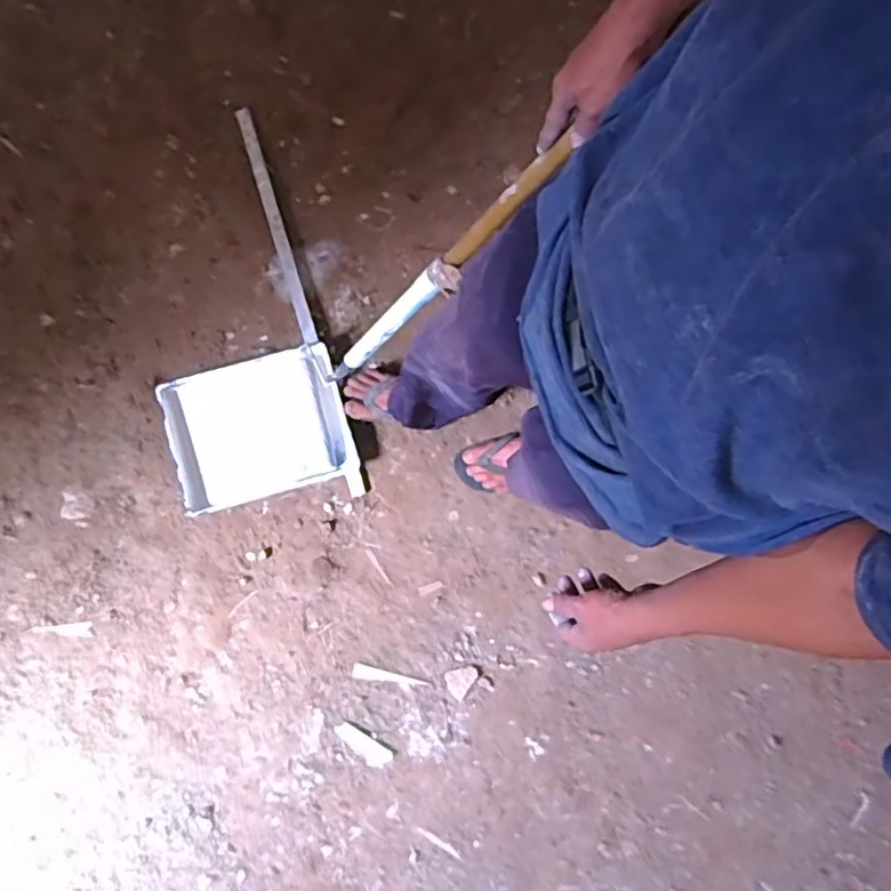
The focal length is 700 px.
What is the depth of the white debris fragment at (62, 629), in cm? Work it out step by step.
Opposite edges: (32, 629), (93, 629)
Real size ≈ 11.8 cm
Size in the image = 93 − 32 = 61 px
Distance from the camera = focal length × real size ÷ size in the image = 700 × 11.8 ÷ 61 = 135.4 cm
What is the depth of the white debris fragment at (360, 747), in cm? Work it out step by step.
Opposite edges: (335, 726), (388, 764)
Real size ≈ 12.1 cm
Size in the image = √((388 − 335)² + (764 − 726)²) = 65 px
Distance from the camera = focal length × real size ÷ size in the image = 700 × 12.1 ÷ 65 = 130.3 cm
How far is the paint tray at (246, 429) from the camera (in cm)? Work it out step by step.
Opposite edges: (174, 462), (346, 417)
Real size ≈ 35.8 cm
Size in the image = √((346 − 174)² + (462 − 417)²) = 178 px
Distance from the camera = focal length × real size ÷ size in the image = 700 × 35.8 ÷ 178 = 140.8 cm
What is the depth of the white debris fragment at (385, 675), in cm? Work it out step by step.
Opposite edges: (353, 666), (428, 685)
Real size ≈ 14.8 cm
Size in the image = √((428 − 353)² + (685 − 666)²) = 77 px
Distance from the camera = focal length × real size ÷ size in the image = 700 × 14.8 ÷ 77 = 134.5 cm
